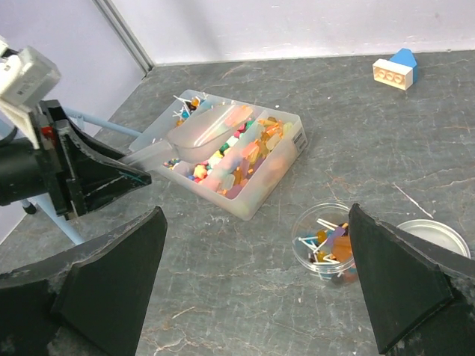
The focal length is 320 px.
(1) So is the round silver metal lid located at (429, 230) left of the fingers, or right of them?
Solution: Right
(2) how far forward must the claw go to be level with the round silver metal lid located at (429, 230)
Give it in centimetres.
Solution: 10.6 cm
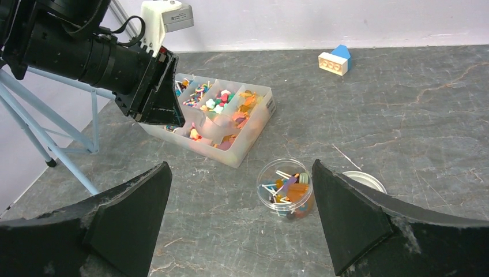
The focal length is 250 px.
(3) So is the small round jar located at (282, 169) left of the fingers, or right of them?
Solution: Right
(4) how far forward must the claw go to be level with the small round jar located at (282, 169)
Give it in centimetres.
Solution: 15.6 cm
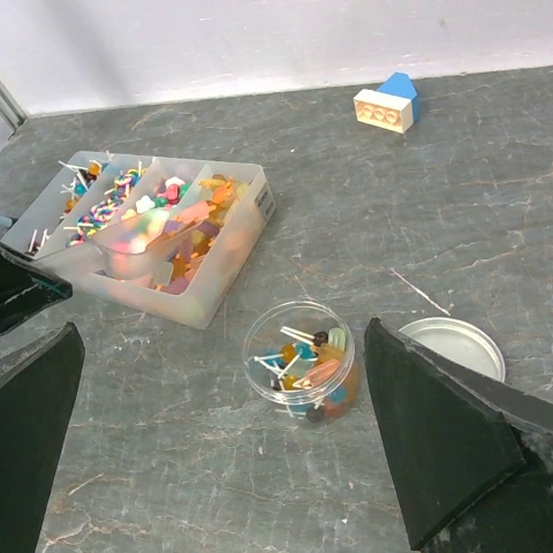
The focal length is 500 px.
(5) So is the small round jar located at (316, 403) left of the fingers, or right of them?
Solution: Right
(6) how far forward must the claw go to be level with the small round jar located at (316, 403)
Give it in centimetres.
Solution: 8.1 cm
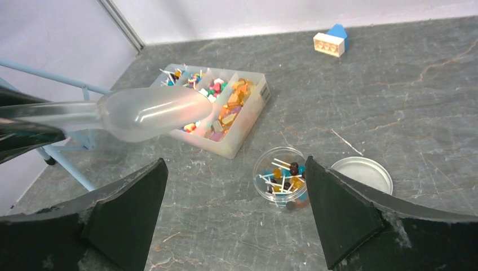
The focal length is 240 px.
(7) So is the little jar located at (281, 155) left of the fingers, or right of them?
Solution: Right
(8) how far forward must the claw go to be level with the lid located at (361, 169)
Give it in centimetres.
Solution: 10.8 cm
